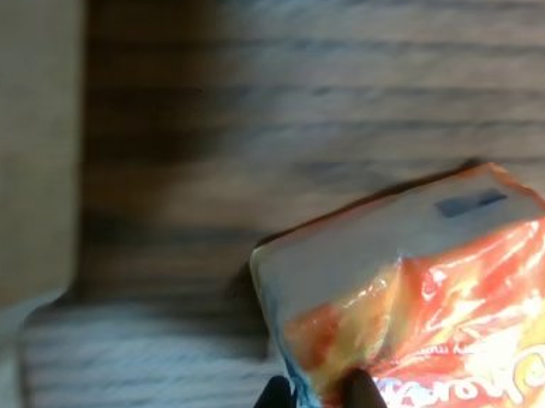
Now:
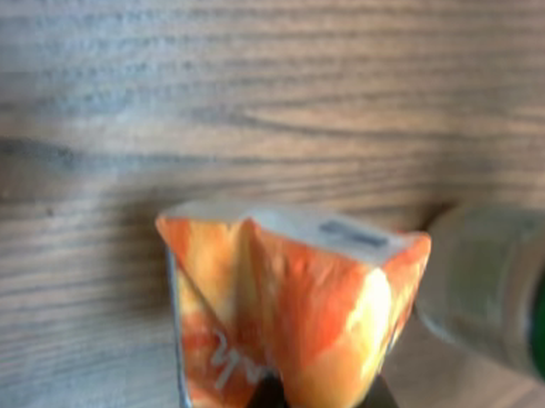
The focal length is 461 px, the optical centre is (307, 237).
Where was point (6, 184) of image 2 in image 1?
[1, 256]
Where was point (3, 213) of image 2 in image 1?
out of view
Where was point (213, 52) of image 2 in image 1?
[370, 71]
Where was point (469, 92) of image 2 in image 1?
out of view
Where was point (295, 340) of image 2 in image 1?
moved
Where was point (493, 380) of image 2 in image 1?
out of view
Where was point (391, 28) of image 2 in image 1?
out of view
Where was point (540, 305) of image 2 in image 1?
out of view
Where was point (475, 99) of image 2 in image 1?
out of view
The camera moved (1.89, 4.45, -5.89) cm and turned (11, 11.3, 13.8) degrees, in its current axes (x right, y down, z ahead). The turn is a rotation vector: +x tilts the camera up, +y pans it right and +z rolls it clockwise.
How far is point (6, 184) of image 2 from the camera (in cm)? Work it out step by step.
In image 1: (1, 256)
Lens distortion: small
Without the rotation = (1, 256) rotated by (-11, -11.3, -13.8) degrees = (-142, 461)
Shift in y = 461 - 184 = 277 px
Pixels from centre = 461 - 237 = 224 px
Depth = (focal length * move down - pixels from centre * move ahead) / shift = (461 * 4.45 - 224 * (-5.89)) / 277 = (2051.45 - (-1319.36)) / 277 = 3370.81 / 277 = 12.2 cm
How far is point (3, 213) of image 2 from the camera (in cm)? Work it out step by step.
In image 1: out of view, so can't triangulate
Depth by eye: about 12.2 cm
